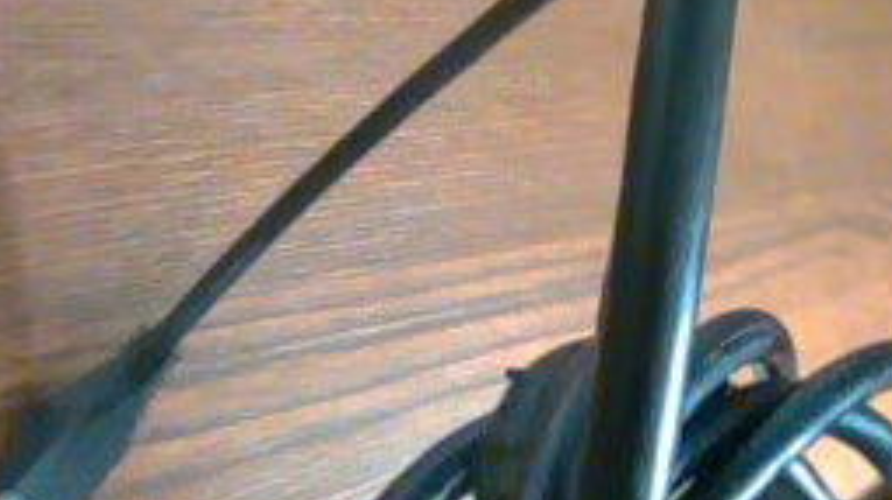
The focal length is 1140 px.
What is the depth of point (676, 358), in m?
0.083
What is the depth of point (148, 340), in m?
0.247
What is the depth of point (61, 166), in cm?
23.9
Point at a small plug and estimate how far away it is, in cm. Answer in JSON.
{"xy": [50, 470], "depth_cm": 22.8}
